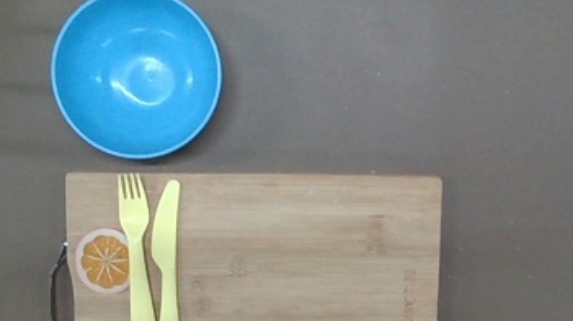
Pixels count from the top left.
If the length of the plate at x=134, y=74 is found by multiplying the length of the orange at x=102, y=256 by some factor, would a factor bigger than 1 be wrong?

no

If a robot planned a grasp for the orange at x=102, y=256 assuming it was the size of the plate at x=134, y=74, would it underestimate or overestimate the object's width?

overestimate

